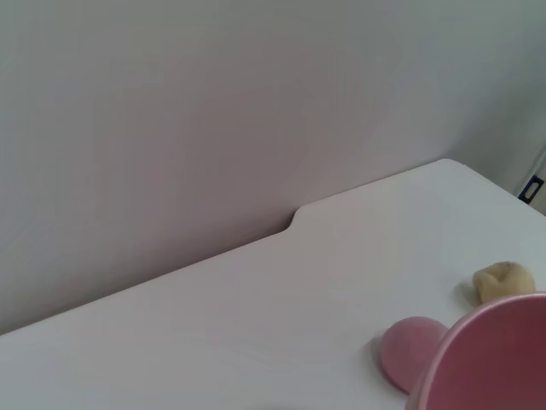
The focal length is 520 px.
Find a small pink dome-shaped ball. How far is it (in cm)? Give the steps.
Position in the image: (410, 342)
Edges: (388, 376), (425, 318)
Size in pixels = sqrt((425 - 388)^2 + (376 - 318)^2) = 69 px
Physical size: about 5.6 cm
Depth = focal length * physical size / size in pixels = 520 * 5.6 / 69 = 42.2 cm
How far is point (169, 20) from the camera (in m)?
0.32
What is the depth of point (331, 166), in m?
0.58
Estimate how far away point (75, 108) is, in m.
0.31
